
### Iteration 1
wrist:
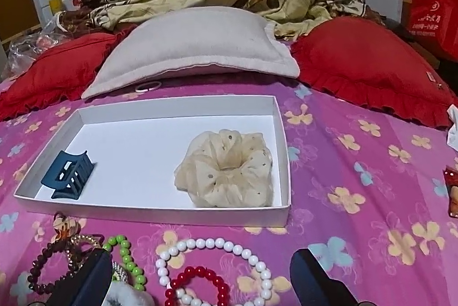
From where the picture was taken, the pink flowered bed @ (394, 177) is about 27.5 cm away.

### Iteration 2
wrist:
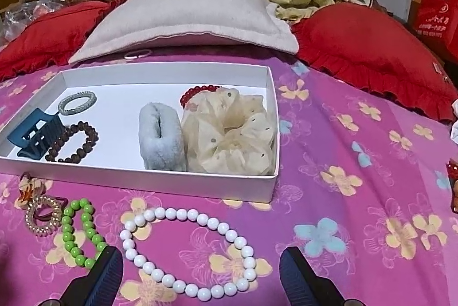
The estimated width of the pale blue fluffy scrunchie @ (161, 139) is 3.6 cm.
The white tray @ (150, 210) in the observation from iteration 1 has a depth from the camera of 26.1 cm.
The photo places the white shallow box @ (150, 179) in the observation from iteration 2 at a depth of 22.9 cm.
